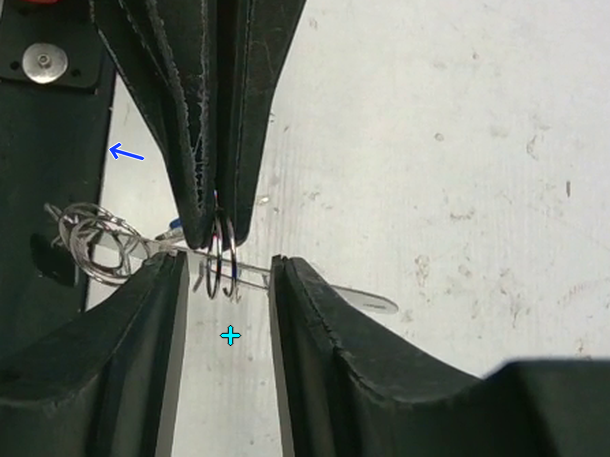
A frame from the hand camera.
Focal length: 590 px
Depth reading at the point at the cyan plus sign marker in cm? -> roughly 38.7 centimeters
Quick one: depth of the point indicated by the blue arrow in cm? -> roughly 38.5 centimeters
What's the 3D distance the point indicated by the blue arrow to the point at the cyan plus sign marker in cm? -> roughly 14.7 centimeters
